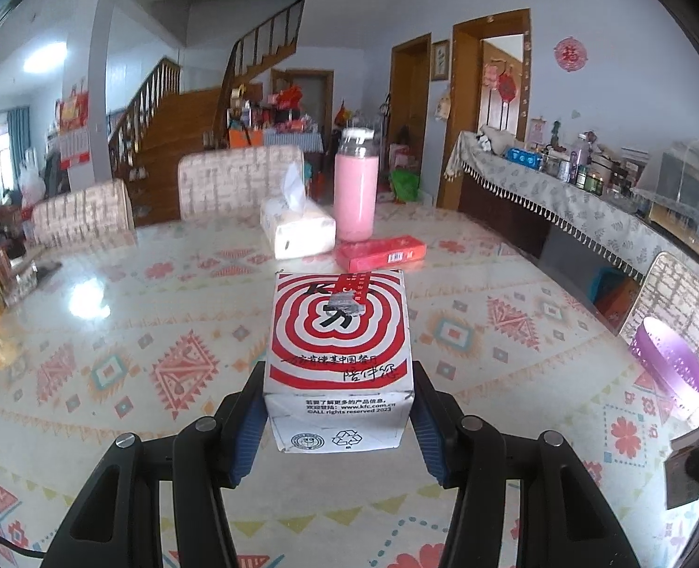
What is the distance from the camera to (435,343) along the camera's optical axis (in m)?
0.286

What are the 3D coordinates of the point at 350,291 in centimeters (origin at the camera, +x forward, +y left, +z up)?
(12.5, -0.1, -0.3)

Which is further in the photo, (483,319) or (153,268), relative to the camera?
(153,268)

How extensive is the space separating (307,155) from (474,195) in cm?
191.4

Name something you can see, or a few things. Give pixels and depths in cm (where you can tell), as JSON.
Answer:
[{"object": "flat red box", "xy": [381, 253], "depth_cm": 40.4}, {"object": "pink thermos", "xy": [356, 188], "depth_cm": 43.0}, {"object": "basket", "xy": [669, 361]}, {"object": "table", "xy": [107, 356], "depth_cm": 22.4}, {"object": "red-and-white ringed food carton", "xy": [339, 356], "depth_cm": 10.2}, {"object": "tissue pack", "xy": [297, 227], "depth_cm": 40.1}]

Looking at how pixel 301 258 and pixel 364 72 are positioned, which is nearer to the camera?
pixel 301 258

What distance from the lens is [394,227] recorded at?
0.562 m

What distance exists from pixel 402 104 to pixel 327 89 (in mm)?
1572

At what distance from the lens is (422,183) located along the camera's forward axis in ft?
9.971

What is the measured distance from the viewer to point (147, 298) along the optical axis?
1.046 feet

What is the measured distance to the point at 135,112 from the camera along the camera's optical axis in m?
2.410

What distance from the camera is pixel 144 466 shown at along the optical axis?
0.179 feet

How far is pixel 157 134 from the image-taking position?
112.86 inches

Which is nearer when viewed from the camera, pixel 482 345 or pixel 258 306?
pixel 482 345

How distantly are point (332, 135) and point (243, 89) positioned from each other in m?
2.075

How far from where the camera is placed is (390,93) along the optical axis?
3254 mm

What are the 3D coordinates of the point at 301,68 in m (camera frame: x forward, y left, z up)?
(3.756, 0.761, 3.592)

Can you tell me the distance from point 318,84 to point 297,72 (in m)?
0.416
